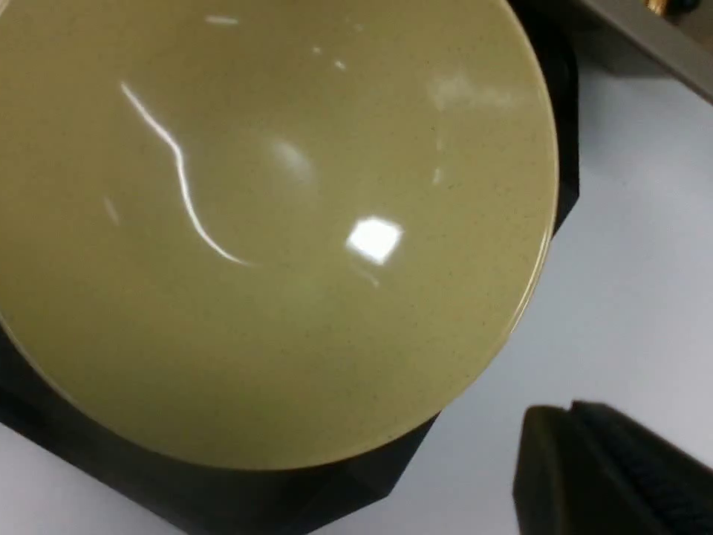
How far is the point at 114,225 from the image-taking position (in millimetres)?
288

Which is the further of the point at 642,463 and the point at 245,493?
the point at 245,493

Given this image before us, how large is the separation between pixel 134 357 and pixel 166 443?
0.04 meters

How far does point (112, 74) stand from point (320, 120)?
0.315ft

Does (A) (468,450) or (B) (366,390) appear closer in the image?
(B) (366,390)

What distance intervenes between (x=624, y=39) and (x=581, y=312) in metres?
0.15

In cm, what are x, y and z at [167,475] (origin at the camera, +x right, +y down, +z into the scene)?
(-9.3, 10.2, 32.6)

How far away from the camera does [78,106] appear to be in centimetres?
26.9

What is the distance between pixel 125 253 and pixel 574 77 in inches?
9.01

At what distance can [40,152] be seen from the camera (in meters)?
0.26

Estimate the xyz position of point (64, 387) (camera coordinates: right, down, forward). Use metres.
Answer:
(-0.105, 0.043, 0.239)

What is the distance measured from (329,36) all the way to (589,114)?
14.7 cm

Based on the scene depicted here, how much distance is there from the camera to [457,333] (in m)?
0.28

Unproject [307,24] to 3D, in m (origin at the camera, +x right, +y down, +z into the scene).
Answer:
(-0.021, -0.105, 0.293)

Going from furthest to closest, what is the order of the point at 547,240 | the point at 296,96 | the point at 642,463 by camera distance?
the point at 296,96 → the point at 547,240 → the point at 642,463

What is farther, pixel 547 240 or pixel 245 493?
pixel 245 493

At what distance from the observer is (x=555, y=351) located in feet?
1.17

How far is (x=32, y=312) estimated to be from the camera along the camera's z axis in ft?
0.80

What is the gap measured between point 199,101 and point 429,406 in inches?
6.71

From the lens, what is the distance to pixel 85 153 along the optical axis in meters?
0.28

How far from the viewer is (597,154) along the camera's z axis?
359mm

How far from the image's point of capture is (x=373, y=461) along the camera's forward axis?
313mm

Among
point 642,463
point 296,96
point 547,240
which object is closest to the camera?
point 642,463
